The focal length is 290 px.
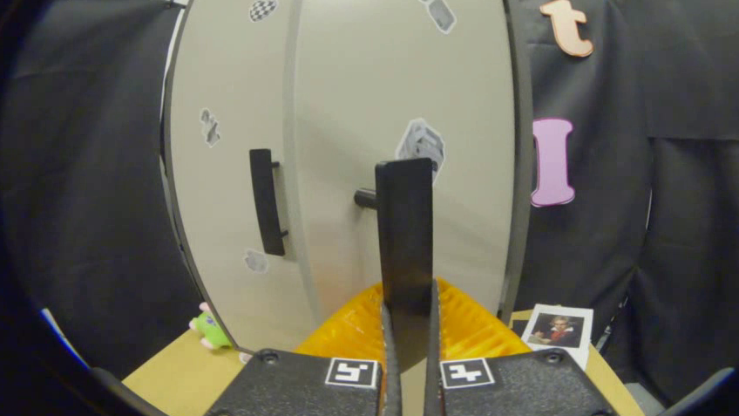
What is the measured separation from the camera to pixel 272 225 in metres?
0.330

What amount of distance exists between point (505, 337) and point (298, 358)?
6.9cm

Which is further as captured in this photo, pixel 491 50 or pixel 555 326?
pixel 555 326

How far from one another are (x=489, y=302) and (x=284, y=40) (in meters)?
0.475

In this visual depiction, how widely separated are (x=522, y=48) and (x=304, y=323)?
0.543 metres

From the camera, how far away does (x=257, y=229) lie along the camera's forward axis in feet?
1.229

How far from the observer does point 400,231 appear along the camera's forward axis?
113 mm

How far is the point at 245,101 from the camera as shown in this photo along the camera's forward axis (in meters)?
0.323

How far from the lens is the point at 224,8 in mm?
295

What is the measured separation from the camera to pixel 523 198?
28.2 cm

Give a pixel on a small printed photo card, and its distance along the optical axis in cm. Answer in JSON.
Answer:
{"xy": [557, 330], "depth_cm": 51.1}

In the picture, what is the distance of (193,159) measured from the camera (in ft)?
1.186

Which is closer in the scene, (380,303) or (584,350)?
(380,303)

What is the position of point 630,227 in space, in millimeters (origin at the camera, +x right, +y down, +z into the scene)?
(987, 128, 728)

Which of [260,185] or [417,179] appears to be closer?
[417,179]

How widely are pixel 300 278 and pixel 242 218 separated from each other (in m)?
0.126

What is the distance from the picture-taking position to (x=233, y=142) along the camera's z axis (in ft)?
1.120

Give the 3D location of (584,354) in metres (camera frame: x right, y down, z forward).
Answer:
(0.436, 0.389, 0.393)
